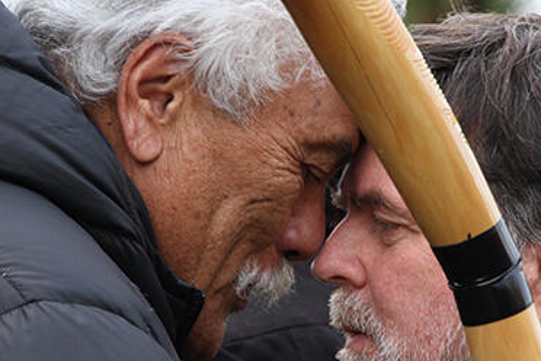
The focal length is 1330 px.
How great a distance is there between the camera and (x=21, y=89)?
2.03 meters

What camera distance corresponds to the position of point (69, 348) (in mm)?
1742

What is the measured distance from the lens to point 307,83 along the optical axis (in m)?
2.73

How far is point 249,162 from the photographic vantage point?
269 centimetres

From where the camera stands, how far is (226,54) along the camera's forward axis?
8.48ft

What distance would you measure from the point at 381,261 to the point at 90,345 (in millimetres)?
1253

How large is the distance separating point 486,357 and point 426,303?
81 cm

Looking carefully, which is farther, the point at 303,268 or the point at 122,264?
the point at 303,268

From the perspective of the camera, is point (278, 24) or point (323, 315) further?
point (323, 315)

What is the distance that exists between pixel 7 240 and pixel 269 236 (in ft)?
3.59

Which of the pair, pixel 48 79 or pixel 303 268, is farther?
pixel 303 268

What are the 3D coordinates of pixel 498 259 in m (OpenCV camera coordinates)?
(0.35, 0.12, 2.02)

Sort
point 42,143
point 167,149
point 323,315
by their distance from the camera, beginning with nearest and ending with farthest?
1. point 42,143
2. point 167,149
3. point 323,315

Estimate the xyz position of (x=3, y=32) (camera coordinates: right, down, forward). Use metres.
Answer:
(-0.41, -0.23, 2.06)

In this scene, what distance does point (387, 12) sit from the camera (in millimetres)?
1969

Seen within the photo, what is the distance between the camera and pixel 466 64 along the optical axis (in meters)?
2.95

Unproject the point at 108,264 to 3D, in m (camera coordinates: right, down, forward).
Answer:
(-0.24, 0.12, 1.95)

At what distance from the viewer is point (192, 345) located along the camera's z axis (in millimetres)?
2919

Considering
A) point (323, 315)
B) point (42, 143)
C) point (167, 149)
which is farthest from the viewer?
point (323, 315)

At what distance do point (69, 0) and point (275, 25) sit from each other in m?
0.40

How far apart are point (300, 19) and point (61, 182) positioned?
43 cm

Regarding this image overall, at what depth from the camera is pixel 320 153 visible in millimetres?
2793

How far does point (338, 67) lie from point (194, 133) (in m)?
0.70
